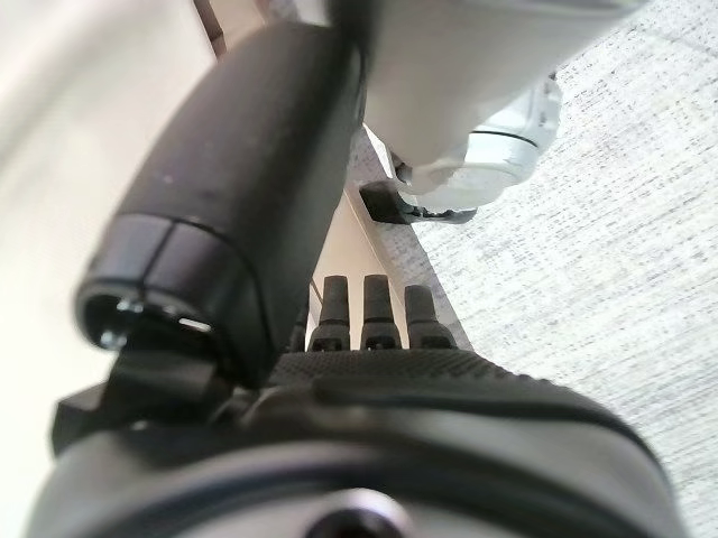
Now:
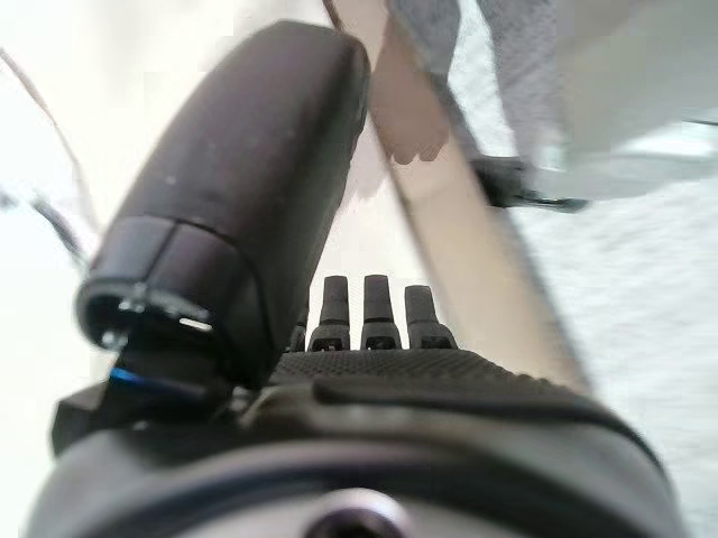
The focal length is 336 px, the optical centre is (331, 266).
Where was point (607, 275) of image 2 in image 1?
[489, 281]
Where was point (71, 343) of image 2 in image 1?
out of view
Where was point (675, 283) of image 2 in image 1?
[546, 288]
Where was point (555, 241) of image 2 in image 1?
[446, 250]
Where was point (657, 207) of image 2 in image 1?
[529, 221]
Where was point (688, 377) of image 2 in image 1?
[560, 373]
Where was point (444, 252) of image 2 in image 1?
[325, 258]
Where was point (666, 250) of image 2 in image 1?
[538, 259]
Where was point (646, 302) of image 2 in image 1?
[523, 305]
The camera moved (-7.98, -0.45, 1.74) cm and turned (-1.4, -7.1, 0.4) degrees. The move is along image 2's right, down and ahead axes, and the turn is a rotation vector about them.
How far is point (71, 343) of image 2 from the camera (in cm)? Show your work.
Match in image 1: out of view, so can't triangulate
Estimated depth ≈ 35.8 cm
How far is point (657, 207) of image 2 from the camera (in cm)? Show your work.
Match in image 1: (529, 221)
Lens distortion: small
Corrected for the turn = (529, 221) rotated by (1.4, 7.1, -0.4) degrees = (590, 207)
Shift in x = 590 − 657 = -67 px
Pixels from centre = 590 − 331 = 259 px
Depth = (focal length × move right − pixels from centre × move ahead) ÷ shift = (336 × (-7.98) − 259 × 1.74) ÷ (-67) = (-2681.28 − 450.66) ÷ (-67) = -3131.94 ÷ (-67) = 46.7 cm
